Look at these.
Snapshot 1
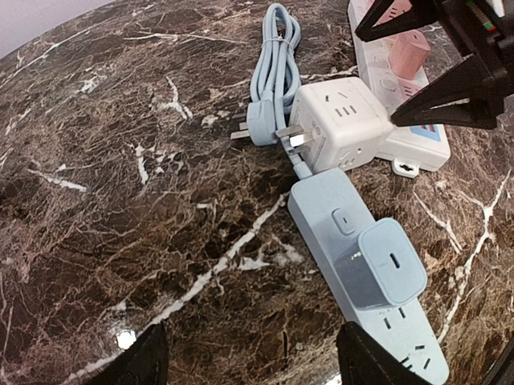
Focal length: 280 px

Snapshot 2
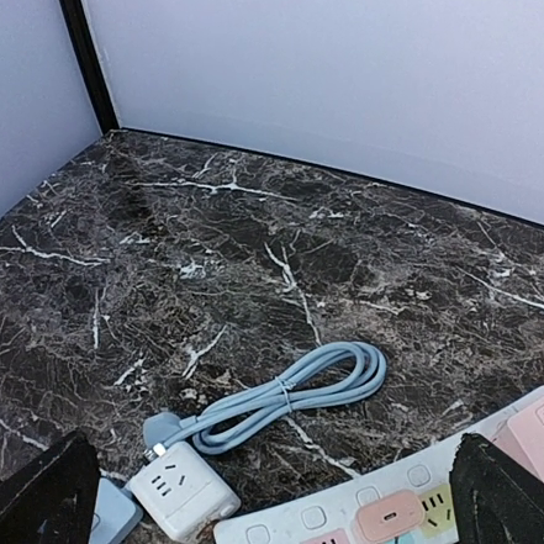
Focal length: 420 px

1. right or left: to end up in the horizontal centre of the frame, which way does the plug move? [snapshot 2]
right
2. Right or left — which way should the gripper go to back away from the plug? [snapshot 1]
left
